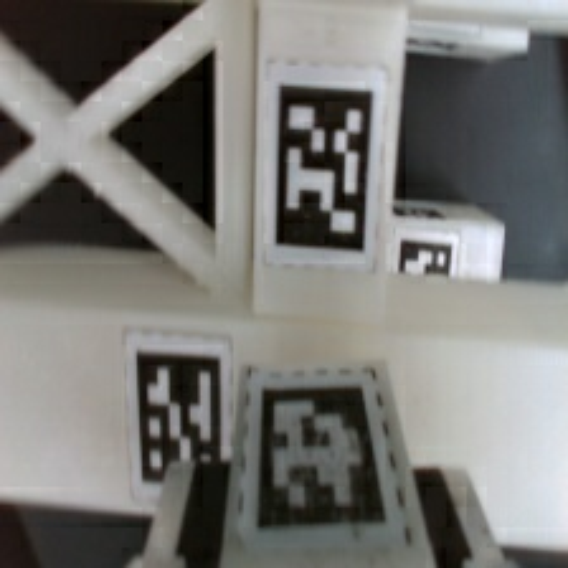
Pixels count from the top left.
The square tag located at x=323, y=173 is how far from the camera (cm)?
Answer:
About 9.4 cm.
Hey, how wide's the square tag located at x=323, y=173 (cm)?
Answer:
Looks like 2.6 cm.
